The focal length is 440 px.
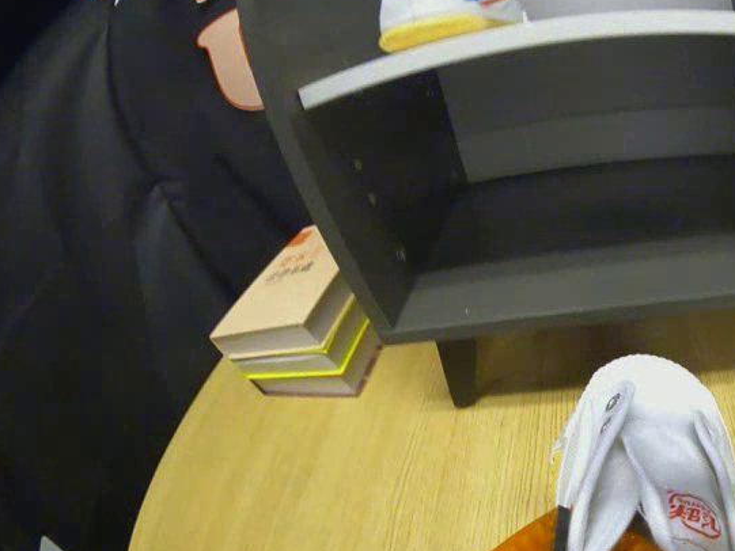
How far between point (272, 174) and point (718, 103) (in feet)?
2.48

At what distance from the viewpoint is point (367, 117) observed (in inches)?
13.39

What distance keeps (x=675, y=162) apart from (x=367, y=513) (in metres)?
0.53

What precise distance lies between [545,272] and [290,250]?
1.416ft

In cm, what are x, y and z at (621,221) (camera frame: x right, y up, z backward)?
(21.2, 5.9, -33.6)

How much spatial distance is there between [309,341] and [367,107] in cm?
26.1

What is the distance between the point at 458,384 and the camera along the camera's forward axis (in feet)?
1.25

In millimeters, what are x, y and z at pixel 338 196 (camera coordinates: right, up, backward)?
(-23, 61, -302)

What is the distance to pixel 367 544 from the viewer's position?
1.022 feet

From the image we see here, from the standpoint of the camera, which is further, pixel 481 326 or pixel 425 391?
pixel 425 391

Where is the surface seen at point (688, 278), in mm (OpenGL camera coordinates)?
(209, 3, -239)

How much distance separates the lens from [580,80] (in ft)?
1.41

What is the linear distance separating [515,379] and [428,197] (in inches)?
8.65

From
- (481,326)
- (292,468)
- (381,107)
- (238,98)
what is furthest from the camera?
(238,98)

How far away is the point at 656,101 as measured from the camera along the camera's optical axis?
401 millimetres

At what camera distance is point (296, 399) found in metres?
0.53

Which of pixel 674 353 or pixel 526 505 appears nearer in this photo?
pixel 526 505

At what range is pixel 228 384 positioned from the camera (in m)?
0.64

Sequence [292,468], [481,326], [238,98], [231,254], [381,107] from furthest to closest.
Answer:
[231,254] > [238,98] > [292,468] > [381,107] > [481,326]

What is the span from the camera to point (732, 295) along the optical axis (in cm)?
21.0

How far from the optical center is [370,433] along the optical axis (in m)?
0.42

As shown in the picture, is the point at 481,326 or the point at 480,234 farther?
the point at 480,234

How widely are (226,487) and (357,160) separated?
41.8 centimetres
